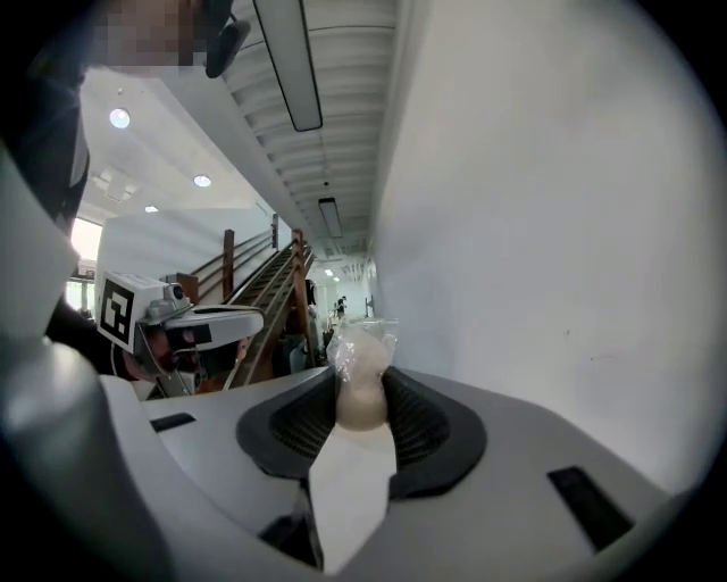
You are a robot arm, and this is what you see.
Question: Length of the straight line joining point [315, 217] and the wrapped sweet seen at [361, 391]? Tell me briefly.
Answer: Estimated: 3.15m.

Question: For the log: distance between point [345, 256] and point [492, 190]? Tell me briefly.
Answer: ~4.02m

Question: Am I right that point [316, 334] is closer to the camera than the wrapped sweet seen at [361, 391], or not? Write 1 for yes and 0 for no.
Answer: 0

Question: Distance, point [327, 259] to point [243, 252]? Tell me briefly.
Answer: My estimate is 1.96m.

Question: Is the separation between point [315, 217] and the camera under 7m? Write 1 for yes and 0 for no.
Answer: 1

Question: Find the distance between point [492, 190] and the camera. Tell me briefly.
Answer: Approximately 0.34m.

